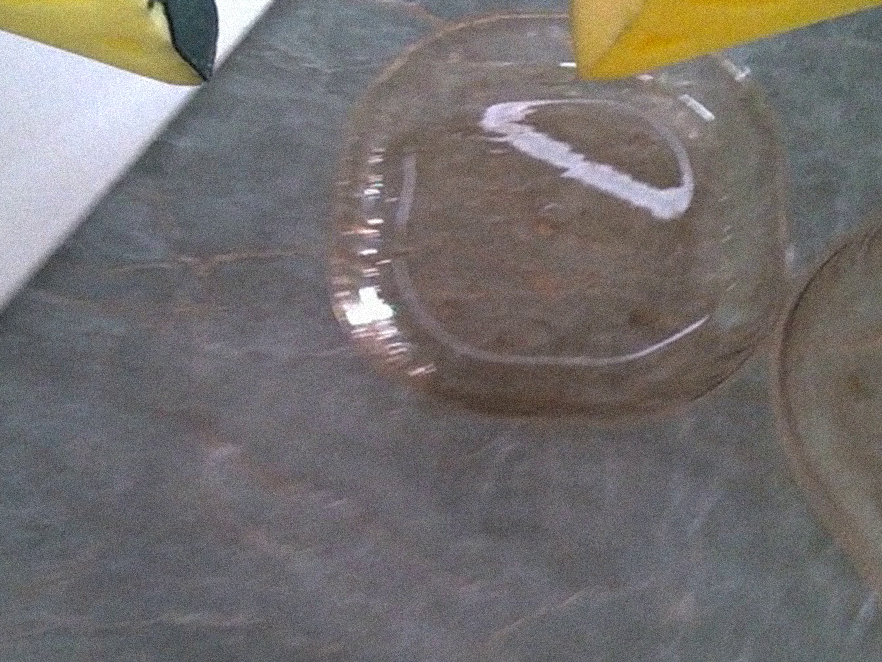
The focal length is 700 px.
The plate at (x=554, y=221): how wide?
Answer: 15.4 centimetres
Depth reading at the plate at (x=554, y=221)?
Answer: 24.4 centimetres
